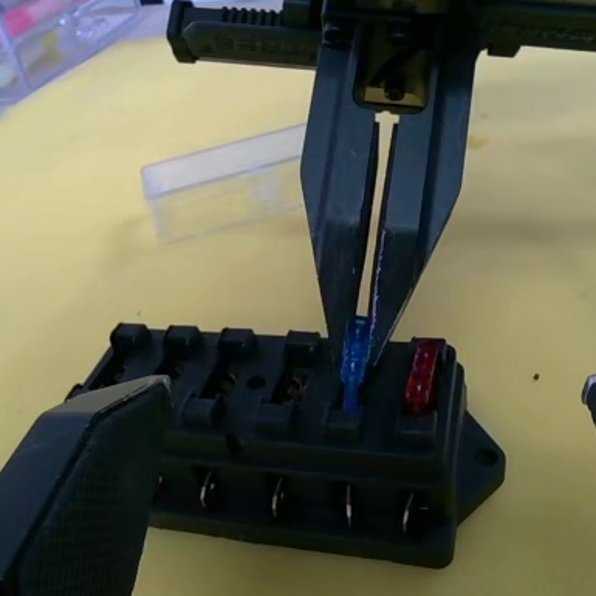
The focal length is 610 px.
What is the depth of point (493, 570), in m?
0.129
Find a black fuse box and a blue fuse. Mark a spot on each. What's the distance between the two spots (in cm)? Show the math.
Black fuse box: pixel (267, 463), depth ~ 13.0 cm
Blue fuse: pixel (359, 332), depth ~ 13.2 cm
Gap in the image plane ~ 3.4 cm
Depth gap = 13.2 - 13.0 = 0.2 cm
Total distance = sqrt(gap in the image plane**2 + depth gap**2) = sqrt(3.4**2 + 0.2**2) = 3.4 cm
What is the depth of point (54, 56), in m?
0.553
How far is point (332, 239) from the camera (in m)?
0.129
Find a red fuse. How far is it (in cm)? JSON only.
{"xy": [418, 395], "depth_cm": 12.5}
